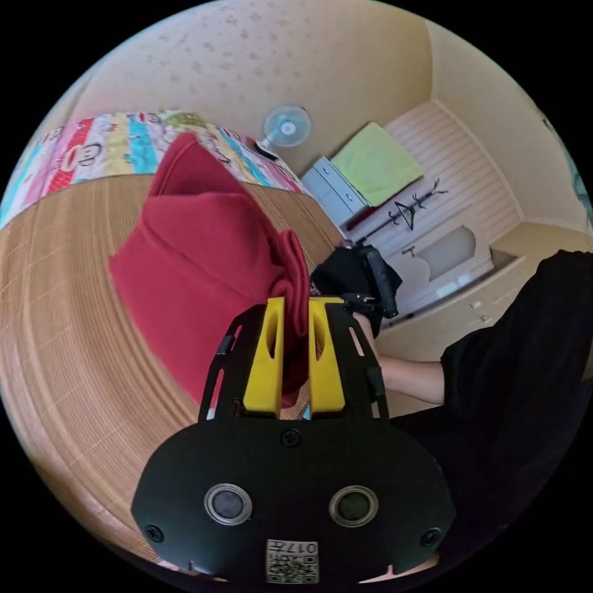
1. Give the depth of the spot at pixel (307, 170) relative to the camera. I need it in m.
2.19 m.
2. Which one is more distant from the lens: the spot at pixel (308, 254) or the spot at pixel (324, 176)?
The spot at pixel (324, 176).
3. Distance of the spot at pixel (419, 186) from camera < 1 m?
No.
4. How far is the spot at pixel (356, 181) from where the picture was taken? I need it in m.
2.05 m.
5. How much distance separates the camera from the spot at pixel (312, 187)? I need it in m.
2.23 m.
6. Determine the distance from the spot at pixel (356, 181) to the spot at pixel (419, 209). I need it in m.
0.99 m.
